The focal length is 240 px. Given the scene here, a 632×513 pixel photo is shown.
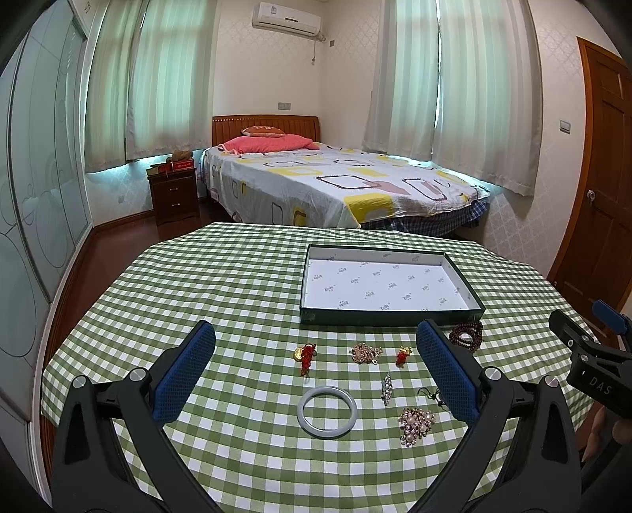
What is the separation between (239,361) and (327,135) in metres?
2.948

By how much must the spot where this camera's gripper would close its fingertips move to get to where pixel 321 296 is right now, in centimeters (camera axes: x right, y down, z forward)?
(1.0, 3.8, 29.6)

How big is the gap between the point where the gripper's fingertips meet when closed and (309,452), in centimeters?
18.2

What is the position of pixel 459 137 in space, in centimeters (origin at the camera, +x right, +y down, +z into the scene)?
(108.2, -88.4, 143.8)

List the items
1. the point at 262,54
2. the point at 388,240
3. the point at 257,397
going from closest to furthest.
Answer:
the point at 257,397 → the point at 388,240 → the point at 262,54

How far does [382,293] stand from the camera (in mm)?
440

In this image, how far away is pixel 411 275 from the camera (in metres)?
0.498

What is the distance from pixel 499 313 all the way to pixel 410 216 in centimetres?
61.3

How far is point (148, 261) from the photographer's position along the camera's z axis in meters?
0.486

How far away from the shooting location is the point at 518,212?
1.283 metres

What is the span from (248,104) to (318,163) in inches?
63.05

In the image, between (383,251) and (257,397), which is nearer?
(257,397)

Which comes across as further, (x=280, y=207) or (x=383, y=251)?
(x=280, y=207)

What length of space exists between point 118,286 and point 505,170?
2.057m

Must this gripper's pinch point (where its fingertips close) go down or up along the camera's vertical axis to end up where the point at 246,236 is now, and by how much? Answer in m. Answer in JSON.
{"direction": "up", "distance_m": 0.083}

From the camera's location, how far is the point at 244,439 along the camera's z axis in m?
0.197

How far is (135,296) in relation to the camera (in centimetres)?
37.9

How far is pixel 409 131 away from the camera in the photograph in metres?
1.783

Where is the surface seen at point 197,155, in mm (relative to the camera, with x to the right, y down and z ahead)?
(-1181, -994, 2082)

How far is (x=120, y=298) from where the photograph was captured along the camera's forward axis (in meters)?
0.368

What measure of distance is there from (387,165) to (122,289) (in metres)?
1.638

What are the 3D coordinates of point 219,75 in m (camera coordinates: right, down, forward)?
(-1.009, -1.862, 1.876)

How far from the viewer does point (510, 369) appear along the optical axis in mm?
262

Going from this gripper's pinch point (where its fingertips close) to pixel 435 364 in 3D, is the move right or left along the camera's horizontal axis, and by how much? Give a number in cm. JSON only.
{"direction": "right", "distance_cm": 5.1}

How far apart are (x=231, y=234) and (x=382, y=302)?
1.420ft

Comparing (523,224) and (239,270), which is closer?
(239,270)

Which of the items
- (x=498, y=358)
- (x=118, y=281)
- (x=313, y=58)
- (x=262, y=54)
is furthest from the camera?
(x=313, y=58)
